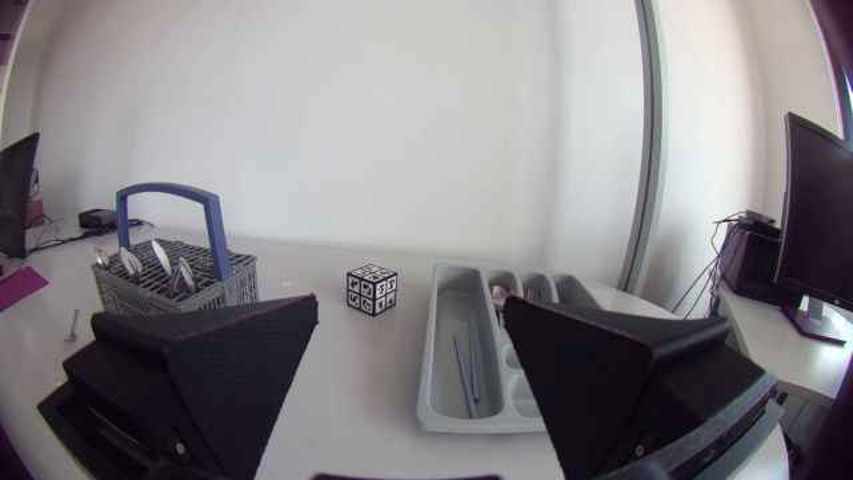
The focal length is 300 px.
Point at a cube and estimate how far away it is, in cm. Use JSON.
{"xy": [372, 288], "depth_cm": 45.8}
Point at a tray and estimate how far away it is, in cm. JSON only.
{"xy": [441, 360], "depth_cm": 36.4}
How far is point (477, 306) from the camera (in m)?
0.478
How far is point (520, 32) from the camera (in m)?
0.692
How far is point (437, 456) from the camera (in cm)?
21.5
